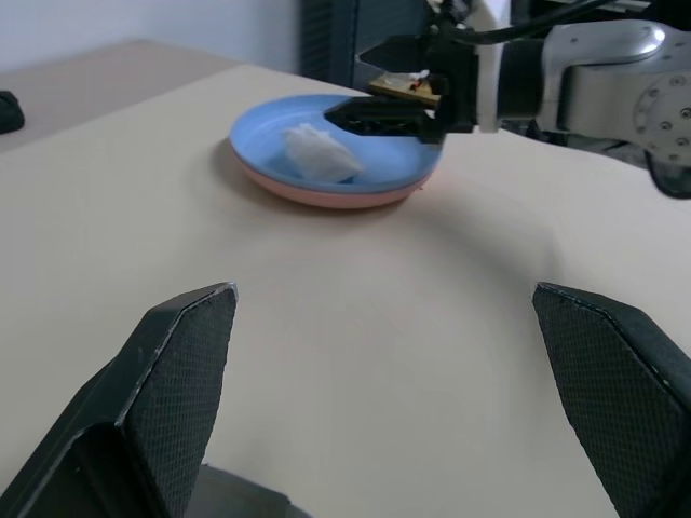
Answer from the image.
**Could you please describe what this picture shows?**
A robot arm with a dark gripper reaches over stacked blue and pink plates holding a crumpled white item on a pale table, with another gripper's dark fingers in the foreground.

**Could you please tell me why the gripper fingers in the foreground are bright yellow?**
The gripper fingers in the foreground are actually black, not yellow.

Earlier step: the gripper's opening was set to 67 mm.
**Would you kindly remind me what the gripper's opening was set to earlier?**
67 mm

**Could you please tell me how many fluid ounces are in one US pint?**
16 US fluid ounces

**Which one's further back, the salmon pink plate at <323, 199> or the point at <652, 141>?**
salmon pink plate at <323, 199>

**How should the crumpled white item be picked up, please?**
Pinch it gently from above.

